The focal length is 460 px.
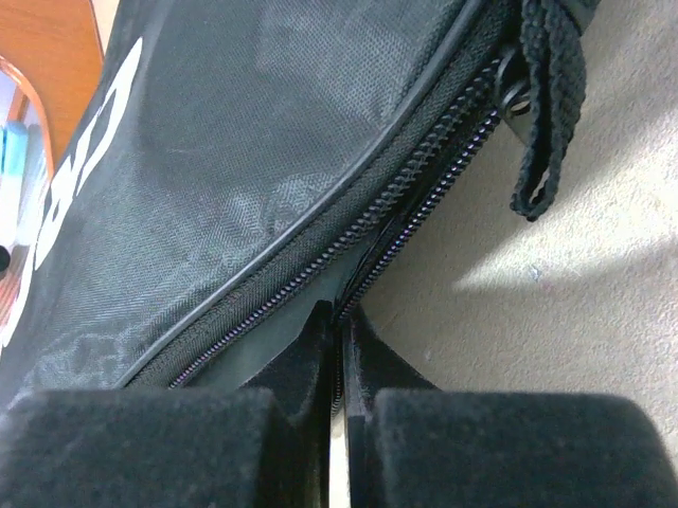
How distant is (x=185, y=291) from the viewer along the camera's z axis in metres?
0.110

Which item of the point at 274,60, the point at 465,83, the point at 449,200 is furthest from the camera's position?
the point at 449,200

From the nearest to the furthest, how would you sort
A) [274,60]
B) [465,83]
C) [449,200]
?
[465,83] < [274,60] < [449,200]

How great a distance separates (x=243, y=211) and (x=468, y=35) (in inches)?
2.28

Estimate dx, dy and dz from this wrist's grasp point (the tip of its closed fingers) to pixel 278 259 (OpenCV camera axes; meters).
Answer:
(-0.013, -0.016, -0.052)

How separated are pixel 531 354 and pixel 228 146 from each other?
9.0 cm

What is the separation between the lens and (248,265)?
0.327 ft

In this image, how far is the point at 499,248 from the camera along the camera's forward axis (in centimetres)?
11.8

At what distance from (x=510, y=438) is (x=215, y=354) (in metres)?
0.090

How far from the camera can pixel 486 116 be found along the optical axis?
88 millimetres

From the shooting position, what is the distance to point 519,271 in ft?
0.375

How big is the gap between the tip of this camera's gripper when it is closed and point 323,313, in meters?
0.028

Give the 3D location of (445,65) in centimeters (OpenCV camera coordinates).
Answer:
(1.9, -3.3, 8.1)

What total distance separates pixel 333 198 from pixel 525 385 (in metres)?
0.069

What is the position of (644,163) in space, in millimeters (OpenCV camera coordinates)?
(64, -19, 95)

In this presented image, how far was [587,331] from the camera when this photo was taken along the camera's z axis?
103mm

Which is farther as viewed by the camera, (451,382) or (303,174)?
(451,382)

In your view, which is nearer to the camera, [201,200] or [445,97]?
[445,97]

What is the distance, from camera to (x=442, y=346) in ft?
0.427

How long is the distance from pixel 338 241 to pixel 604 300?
6.0cm

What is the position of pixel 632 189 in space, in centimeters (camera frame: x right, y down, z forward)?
(6.3, -1.4, 9.7)

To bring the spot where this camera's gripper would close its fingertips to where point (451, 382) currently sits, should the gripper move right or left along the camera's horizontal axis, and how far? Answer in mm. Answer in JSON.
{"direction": "right", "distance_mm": 32}

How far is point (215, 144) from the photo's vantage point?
11.6cm

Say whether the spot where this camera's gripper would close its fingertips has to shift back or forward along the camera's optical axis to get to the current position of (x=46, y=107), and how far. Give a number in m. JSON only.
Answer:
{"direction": "forward", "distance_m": 0.114}

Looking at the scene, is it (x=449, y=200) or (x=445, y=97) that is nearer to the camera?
(x=445, y=97)

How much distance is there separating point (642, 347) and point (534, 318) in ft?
0.077

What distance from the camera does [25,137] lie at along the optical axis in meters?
0.365
